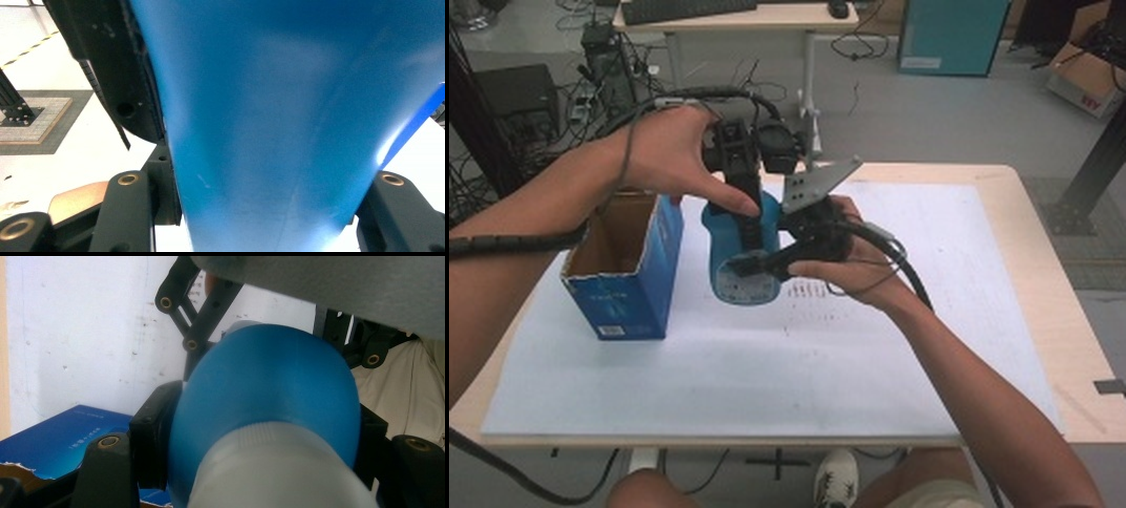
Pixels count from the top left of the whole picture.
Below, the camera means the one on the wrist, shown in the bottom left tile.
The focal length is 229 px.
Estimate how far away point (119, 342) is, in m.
0.343
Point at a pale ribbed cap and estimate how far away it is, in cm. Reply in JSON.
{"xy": [273, 466], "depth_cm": 4.7}
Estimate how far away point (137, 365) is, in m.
0.349
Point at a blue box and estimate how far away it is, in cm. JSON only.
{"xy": [57, 435], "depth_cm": 28.1}
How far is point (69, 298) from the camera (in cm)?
33.3
